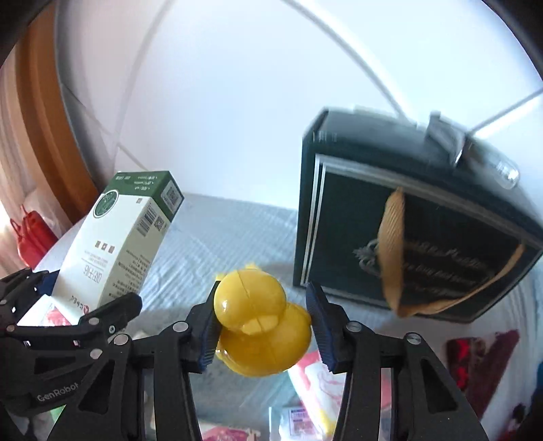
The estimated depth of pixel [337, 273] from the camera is 25.2 centimetres.
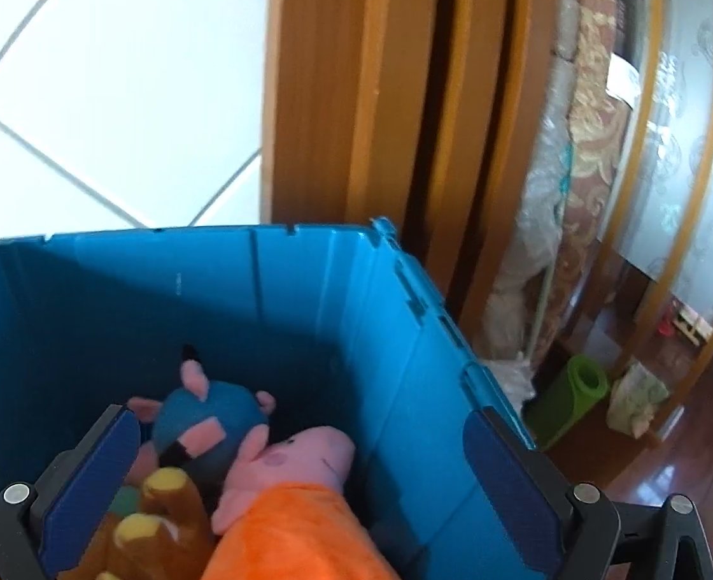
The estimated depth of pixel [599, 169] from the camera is 73.0 centimetres.
